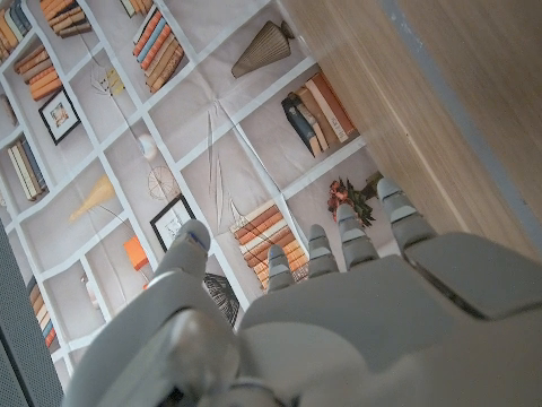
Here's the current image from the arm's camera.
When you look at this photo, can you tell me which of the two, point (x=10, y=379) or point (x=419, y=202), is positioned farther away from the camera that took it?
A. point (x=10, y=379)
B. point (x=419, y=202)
A
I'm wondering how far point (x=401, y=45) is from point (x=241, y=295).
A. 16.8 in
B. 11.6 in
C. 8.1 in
A
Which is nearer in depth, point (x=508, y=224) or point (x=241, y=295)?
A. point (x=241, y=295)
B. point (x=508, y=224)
B
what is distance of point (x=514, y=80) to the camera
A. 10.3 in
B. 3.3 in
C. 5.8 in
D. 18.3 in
C
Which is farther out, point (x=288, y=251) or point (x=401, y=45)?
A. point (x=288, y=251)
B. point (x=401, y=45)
A
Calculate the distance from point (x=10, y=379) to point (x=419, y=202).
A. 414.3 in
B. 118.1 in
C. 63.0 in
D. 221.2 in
C
